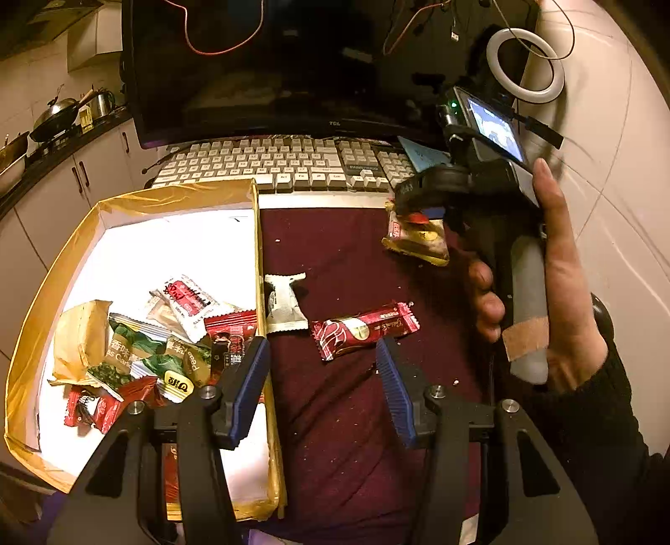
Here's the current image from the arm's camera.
How far does the point at (137, 341) sit from the yellow packet seen at (419, 239)? (in meters)
Looks like 0.272 m.
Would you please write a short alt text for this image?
Gripper jaws over wrapped snacks on a dark red cloth, next to a yellow-edged box.
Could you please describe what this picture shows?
A gripper's two jaws reach over a dark red cloth with wrapped snacks on it, beside a yellow-edged box holding more snacks, while a hand holds a black device on the right and a keyboard and dark screen sit behind.
Distance, the dark monitor seen at (293, 63) to the point at (146, 128)? (in meters)
Looks like 0.276 m.
How far from the camera would you say the red bar wrapper seen at (364, 331) is? (in meters)
Approximately 0.187 m.
